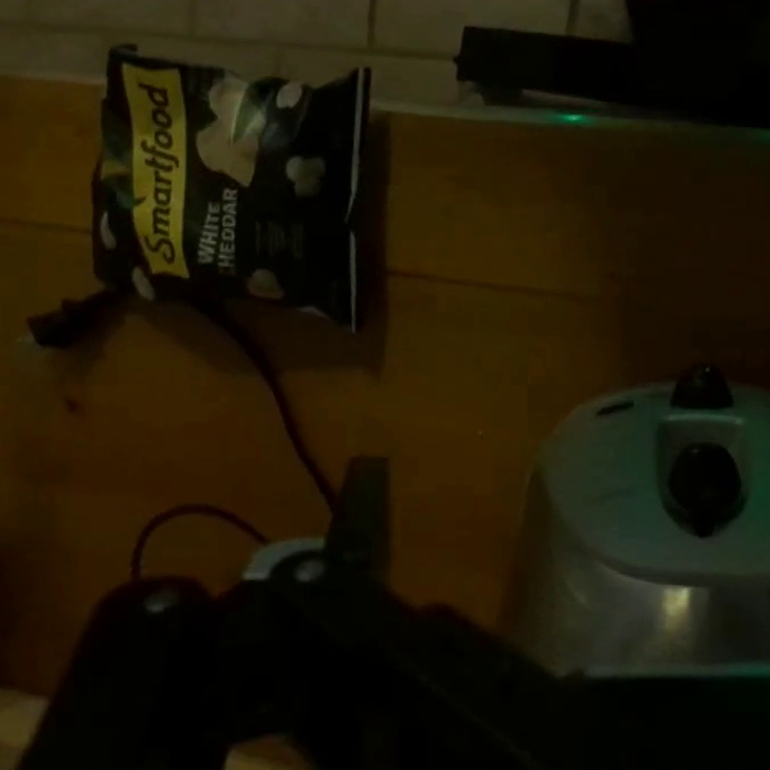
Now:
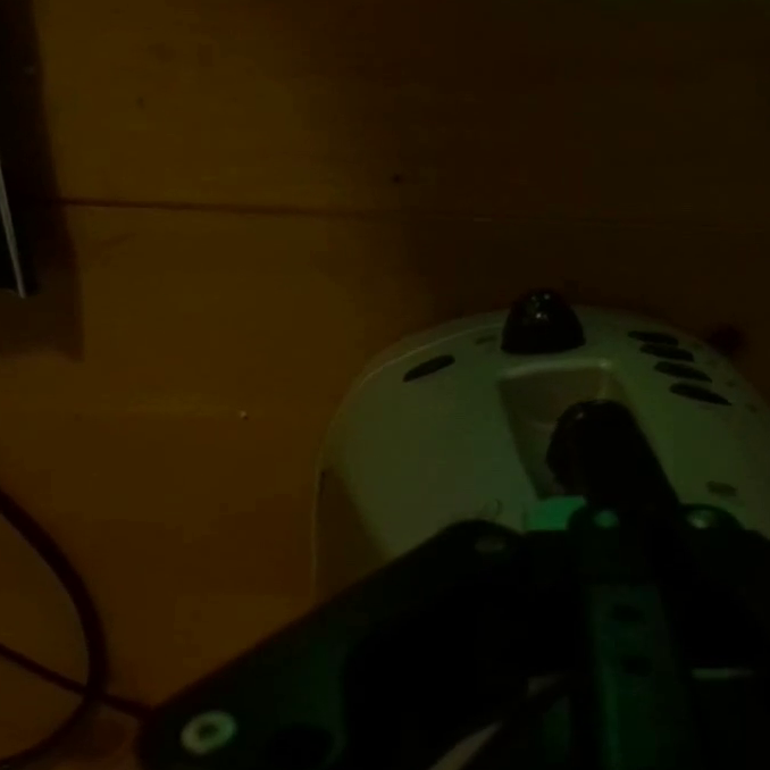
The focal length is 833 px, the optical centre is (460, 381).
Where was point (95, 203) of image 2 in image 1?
[407, 275]
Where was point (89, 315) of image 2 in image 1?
[390, 349]
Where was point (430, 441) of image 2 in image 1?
[599, 452]
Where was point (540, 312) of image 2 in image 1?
[698, 379]
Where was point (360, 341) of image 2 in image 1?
[573, 391]
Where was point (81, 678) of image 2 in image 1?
hidden
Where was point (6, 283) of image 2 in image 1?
[345, 322]
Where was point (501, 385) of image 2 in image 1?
[660, 426]
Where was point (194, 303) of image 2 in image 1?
[460, 350]
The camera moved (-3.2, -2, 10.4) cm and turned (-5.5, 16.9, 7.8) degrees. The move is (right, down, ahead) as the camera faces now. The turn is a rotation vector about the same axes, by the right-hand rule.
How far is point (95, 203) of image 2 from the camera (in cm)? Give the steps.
Match in image 1: (407, 275)
Lens distortion: small
With the camera's turn undone = (407, 275) rotated by (5.5, -16.9, -7.8) degrees = (124, 209)
Disparity in x = 124 − 95 = 29 px
Pixels from centre = 124 − 460 = -336 px
Depth = (focal length × move right − pixels from centre × move ahead) / disparity = (833 × (-3.2) − (-336) × 10.4) / 29 = (-2665.6 − (-3494.4)) / 29 = 828.8 / 29 = 28.6 cm
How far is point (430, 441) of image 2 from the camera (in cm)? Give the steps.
Match in image 1: (599, 452)
Lens distortion: small
With the camera's turn undone = (599, 452) rotated by (5.5, -16.9, -7.8) degrees = (355, 369)
Disparity in x = 355 − 430 = -75 px
Pixels from centre = 355 − 460 = -105 px
Depth = (focal length × move right − pixels from centre × move ahead) / disparity = (833 × (-3.2) − (-105) × 10.4) / (-75) = (-2665.6 − (-1092)) / (-75) = -1573.6 / (-75) = 21.0 cm
